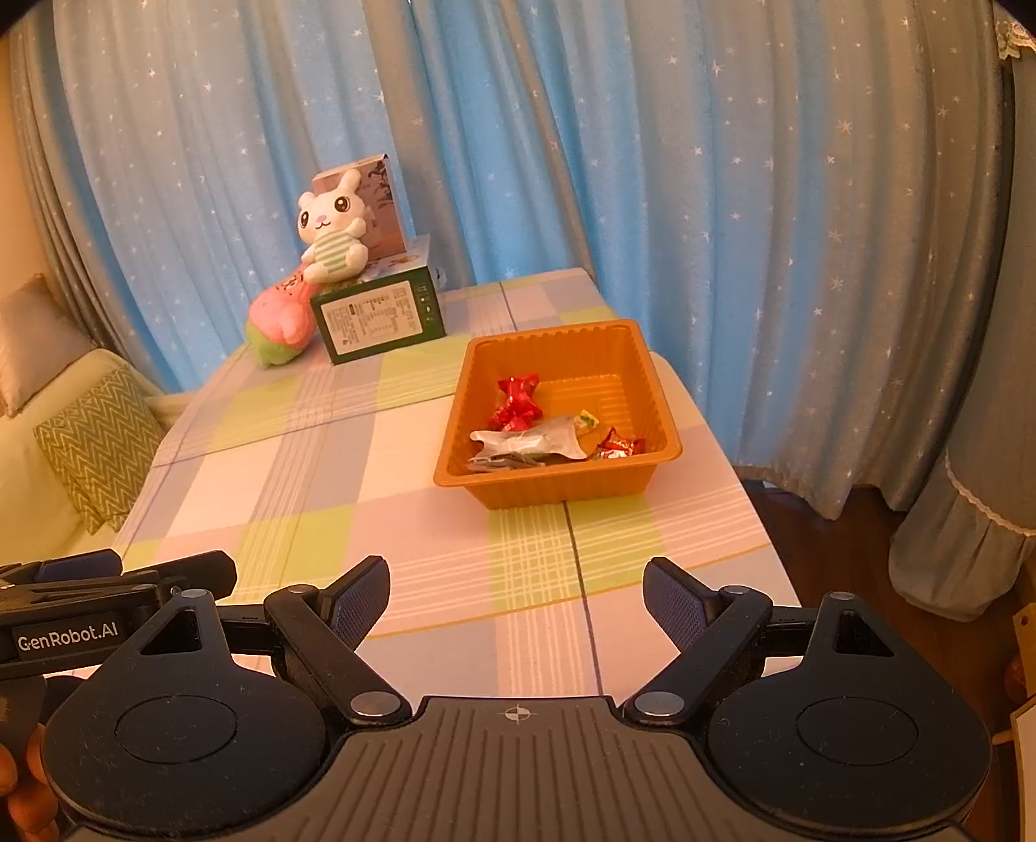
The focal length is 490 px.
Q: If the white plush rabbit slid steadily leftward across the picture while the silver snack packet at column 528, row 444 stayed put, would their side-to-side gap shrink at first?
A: no
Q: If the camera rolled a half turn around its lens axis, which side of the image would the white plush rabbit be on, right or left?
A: right
